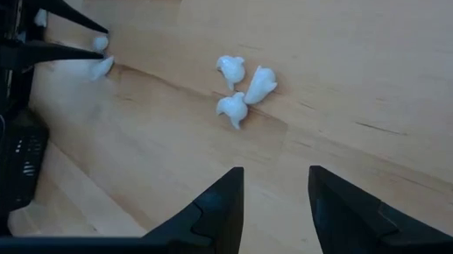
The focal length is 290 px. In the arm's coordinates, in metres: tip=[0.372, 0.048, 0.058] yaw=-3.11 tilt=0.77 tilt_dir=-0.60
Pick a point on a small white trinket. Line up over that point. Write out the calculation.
Small white trinket: at (230, 106)
Where the gripper would land: (341, 166)
Error right in the picture ≈ -0.074 m
Error up in the picture ≈ 0.039 m
Picture right, in the arm's axes = (cos(yaw), sin(yaw)) = (cos(-3.11), sin(-3.11)) = (-1.000, -0.032)
Picture up, in the arm's axes = (-sin(yaw), cos(yaw)) = (0.032, -1.000)
Move = error right × picture right + error up × picture up = -0.074 × (-1.000, -0.032) + 0.039 × (0.032, -1.000) = (0.075, -0.037) m
Target = tip + move = (0.372, 0.048) + (0.075, -0.037) = (0.447, 0.011) m
Distance to move = √(0.075² + (-0.037)²) = 0.084 m
Lined up before the move (within 0.02 m)? 0.084 ≥ 0.02, so no
